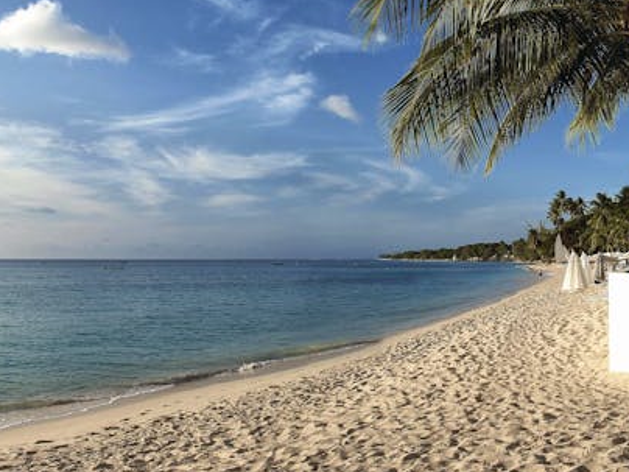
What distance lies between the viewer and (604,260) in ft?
81.5

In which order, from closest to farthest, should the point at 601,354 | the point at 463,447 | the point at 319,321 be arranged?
the point at 463,447 < the point at 601,354 < the point at 319,321

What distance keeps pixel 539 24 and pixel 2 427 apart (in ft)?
30.3

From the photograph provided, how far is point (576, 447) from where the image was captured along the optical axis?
436 cm

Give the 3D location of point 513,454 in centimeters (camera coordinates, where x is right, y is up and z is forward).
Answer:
(151, -165, 446)

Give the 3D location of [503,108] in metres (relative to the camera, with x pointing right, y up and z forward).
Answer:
(2.47, 1.66, 7.64)

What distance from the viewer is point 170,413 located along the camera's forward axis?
8.66 metres

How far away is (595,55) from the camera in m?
7.87

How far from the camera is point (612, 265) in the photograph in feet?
76.7

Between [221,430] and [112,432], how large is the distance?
5.52ft

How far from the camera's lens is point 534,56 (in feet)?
23.7

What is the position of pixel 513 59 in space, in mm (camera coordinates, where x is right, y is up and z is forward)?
(2394, 2117, 7046)

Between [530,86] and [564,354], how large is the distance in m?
4.13

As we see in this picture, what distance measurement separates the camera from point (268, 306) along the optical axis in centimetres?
3100

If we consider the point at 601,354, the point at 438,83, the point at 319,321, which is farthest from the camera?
the point at 319,321

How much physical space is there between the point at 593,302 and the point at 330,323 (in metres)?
9.51

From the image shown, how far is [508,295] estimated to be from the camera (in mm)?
30819

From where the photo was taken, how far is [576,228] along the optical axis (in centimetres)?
7297

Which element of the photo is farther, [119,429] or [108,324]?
[108,324]

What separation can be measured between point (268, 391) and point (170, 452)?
11.3 feet

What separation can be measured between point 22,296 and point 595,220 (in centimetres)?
4982

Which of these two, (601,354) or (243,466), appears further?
(601,354)

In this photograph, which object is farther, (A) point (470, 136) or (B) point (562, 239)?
(B) point (562, 239)
